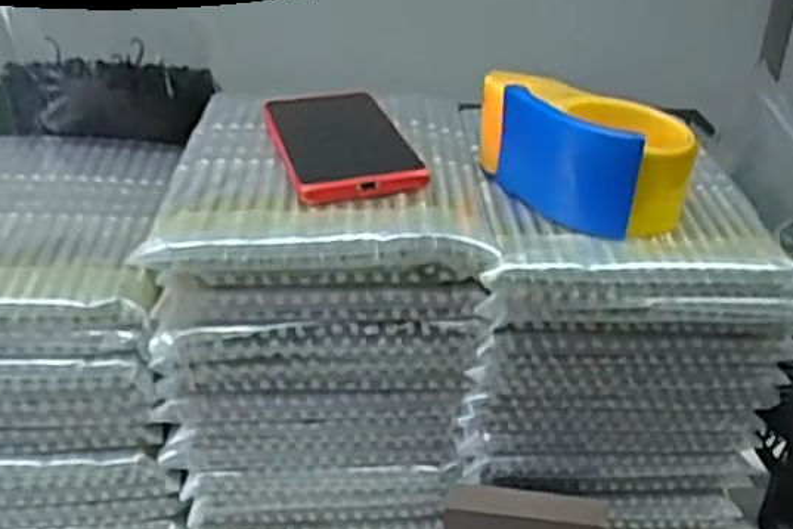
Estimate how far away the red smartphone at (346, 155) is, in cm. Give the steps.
Edge pixels: (264, 106), (429, 180)
True size across the view ≈ 11.5 cm
Size in the image = √((429 − 264)² + (180 − 106)²) = 181 px
Focal length ≈ 900 px
Depth = focal length × true size ÷ size in the image = 900 × 11.5 ÷ 181 = 57.2 cm
